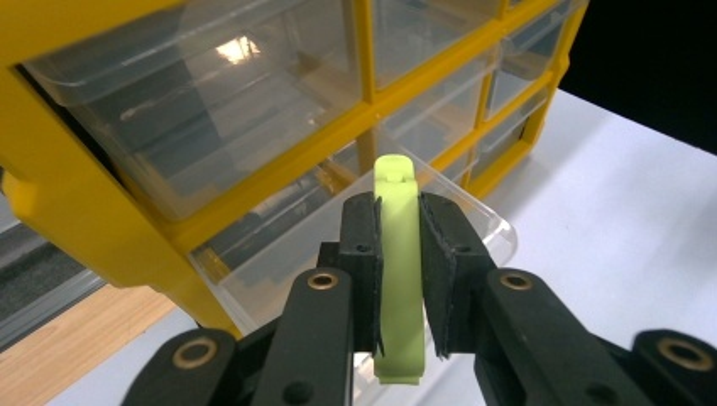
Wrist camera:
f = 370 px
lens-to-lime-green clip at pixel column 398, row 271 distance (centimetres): 8.9
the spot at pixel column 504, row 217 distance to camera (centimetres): 40.3
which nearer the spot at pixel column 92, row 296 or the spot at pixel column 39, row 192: spot at pixel column 39, row 192
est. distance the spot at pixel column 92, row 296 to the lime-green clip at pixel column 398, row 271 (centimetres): 44.7
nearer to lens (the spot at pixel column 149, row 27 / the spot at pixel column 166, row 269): spot at pixel column 149, row 27
